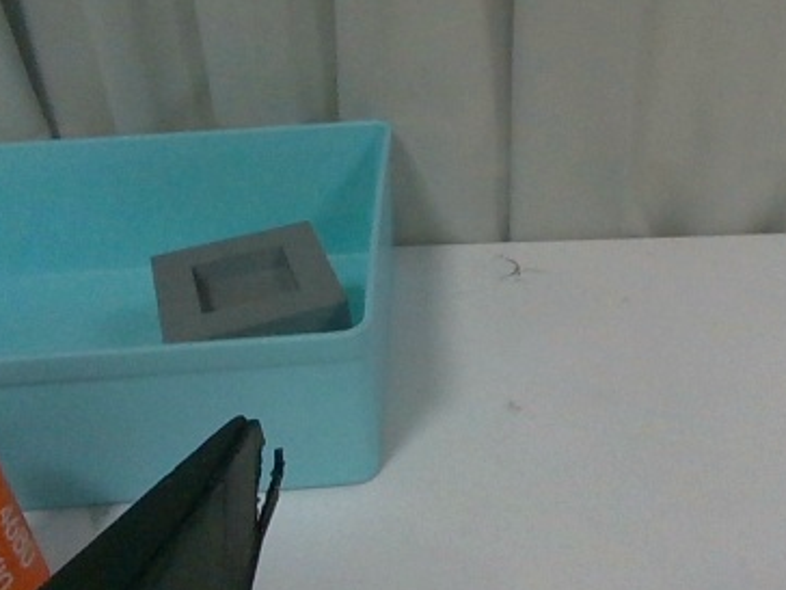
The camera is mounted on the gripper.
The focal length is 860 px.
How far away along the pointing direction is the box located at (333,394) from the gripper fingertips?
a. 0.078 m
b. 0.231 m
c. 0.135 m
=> b. 0.231 m
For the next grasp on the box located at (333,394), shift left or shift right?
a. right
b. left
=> b. left
